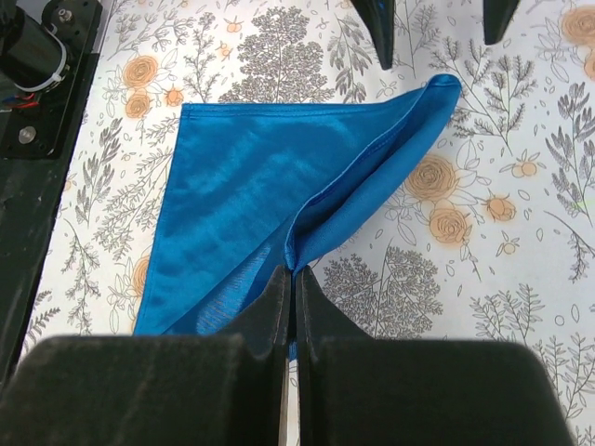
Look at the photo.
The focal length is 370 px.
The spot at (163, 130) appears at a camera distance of 34.5 centimetres.
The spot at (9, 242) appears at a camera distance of 34.5 centimetres.
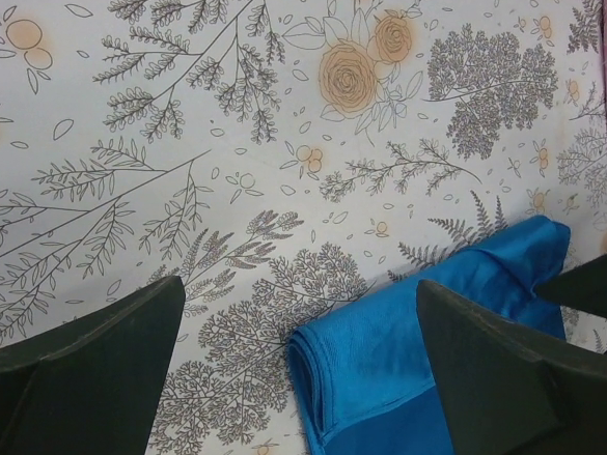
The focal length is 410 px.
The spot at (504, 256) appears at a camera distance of 29.3 centimetres.
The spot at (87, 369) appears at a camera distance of 8.4 centimetres.
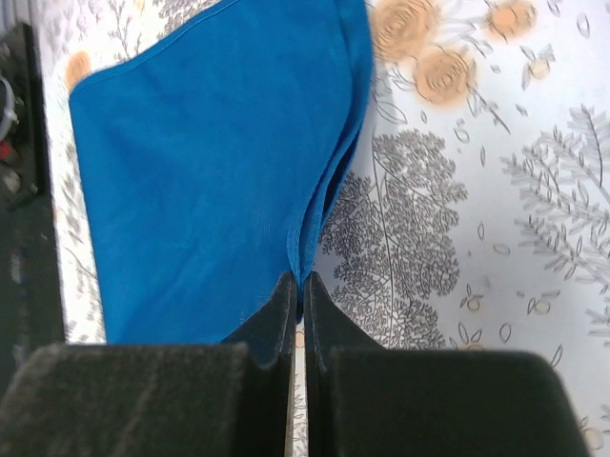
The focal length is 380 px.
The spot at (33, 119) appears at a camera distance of 37.4 centimetres.
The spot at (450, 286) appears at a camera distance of 18.5 centimetres.
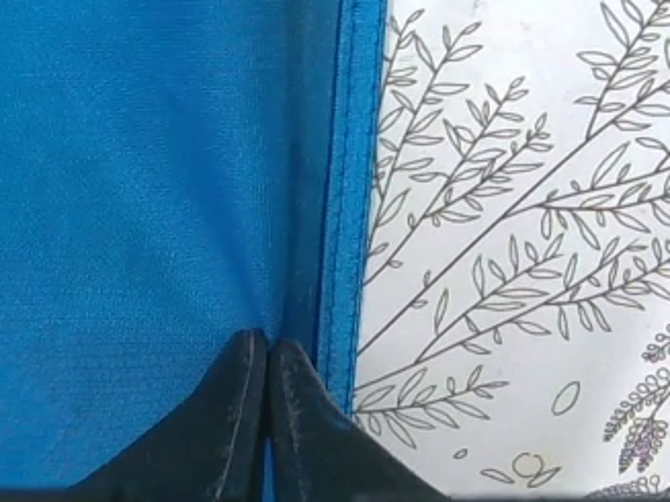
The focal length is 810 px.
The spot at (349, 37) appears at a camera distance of 14.5 centimetres.
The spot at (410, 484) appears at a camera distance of 8.2 centimetres.
